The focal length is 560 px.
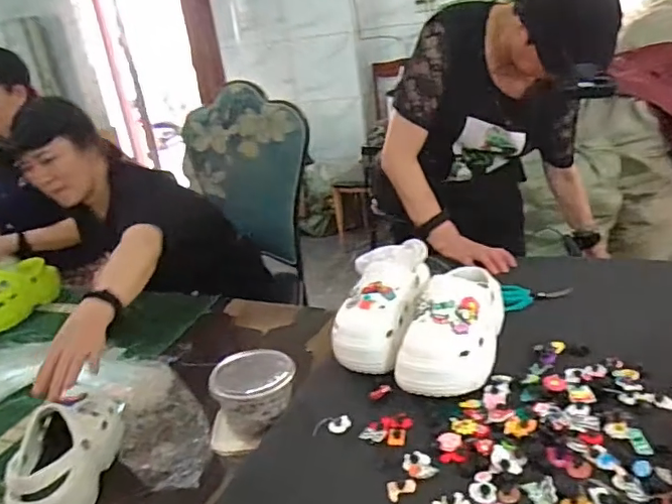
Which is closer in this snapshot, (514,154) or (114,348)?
(114,348)

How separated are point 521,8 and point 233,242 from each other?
2.961ft

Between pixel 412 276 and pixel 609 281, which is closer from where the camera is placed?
pixel 412 276

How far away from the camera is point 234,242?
1.525m

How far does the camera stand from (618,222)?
2.299 m

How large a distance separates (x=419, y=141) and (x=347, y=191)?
1.813m

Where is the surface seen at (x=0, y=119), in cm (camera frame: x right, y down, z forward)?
(-88.1, -34.8, 151.3)

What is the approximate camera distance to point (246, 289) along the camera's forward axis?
1.556m

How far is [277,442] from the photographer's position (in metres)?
0.683

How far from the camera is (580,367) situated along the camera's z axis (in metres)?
0.722

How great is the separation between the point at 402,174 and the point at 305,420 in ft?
2.010

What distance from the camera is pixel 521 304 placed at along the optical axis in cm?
89.2

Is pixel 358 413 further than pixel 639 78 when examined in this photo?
No

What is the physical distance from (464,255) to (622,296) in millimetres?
515

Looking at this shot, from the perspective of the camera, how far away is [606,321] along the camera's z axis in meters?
1.337

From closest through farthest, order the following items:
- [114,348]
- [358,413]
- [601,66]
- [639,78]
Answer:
[358,413], [601,66], [114,348], [639,78]

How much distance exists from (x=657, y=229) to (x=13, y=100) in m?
2.342

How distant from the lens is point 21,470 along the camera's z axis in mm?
744

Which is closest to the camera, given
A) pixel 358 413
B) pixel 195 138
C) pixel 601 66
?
pixel 358 413

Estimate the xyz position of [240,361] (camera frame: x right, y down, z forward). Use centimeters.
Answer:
(-13.2, 15.1, 78.8)

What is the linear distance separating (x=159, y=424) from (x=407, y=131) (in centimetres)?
71.9

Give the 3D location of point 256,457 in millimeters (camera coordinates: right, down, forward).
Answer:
(-93, 240, 667)

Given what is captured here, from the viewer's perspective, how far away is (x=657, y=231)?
227.1cm
